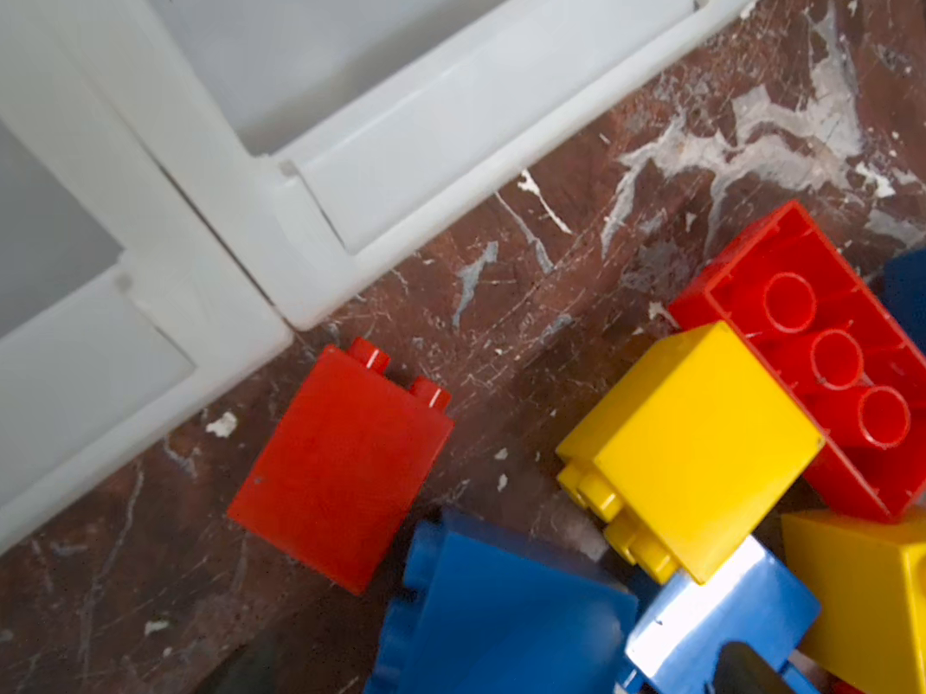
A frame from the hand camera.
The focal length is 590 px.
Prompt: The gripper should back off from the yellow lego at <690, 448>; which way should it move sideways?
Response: Left.

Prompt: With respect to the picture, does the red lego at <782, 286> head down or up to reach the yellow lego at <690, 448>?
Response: Down.

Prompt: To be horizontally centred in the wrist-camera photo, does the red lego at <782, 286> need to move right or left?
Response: Left.

